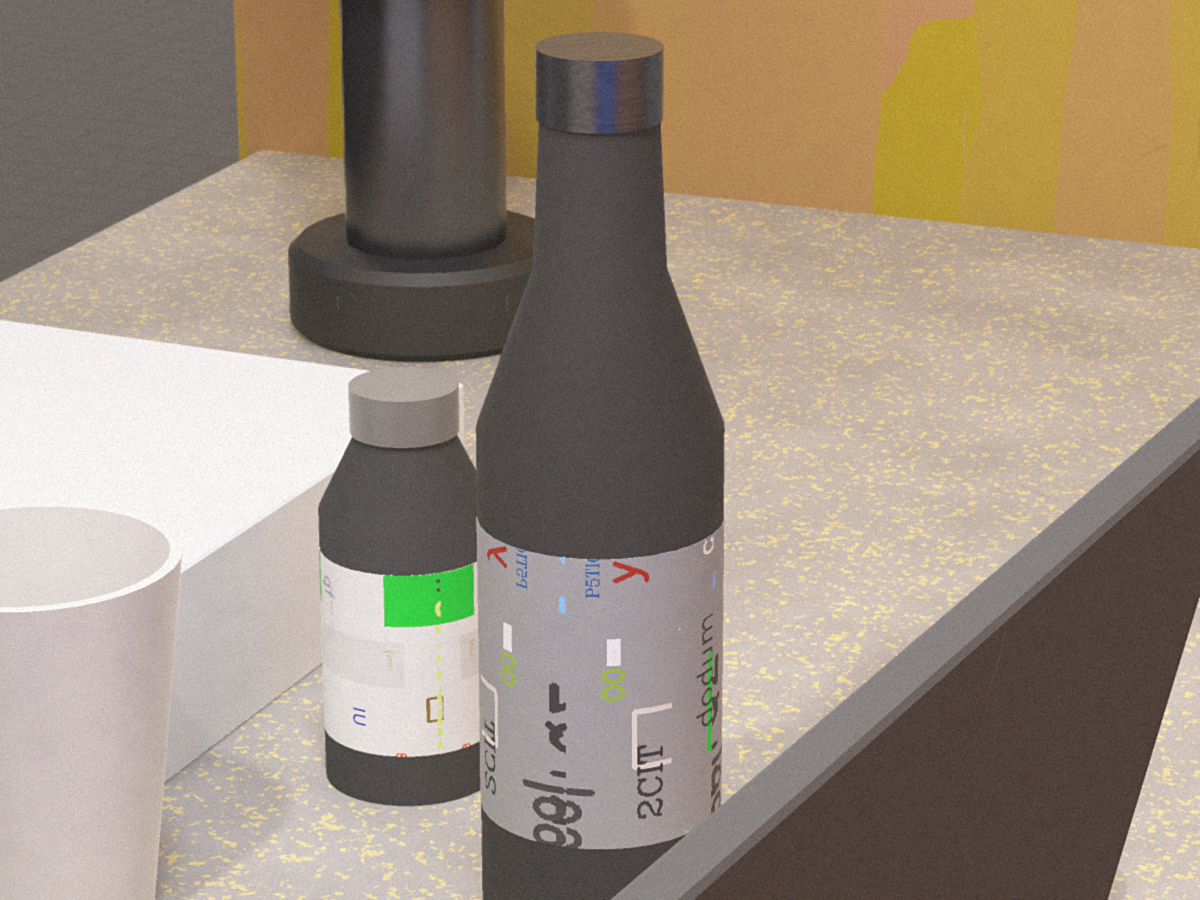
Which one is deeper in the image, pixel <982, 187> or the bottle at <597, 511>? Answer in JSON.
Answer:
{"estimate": "pixel <982, 187>"}
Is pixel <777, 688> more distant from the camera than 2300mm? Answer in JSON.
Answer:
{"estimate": false}
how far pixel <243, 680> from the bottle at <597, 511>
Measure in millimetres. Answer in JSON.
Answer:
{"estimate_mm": 226}
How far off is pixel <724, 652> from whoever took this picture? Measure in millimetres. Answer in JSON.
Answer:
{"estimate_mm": 1093}
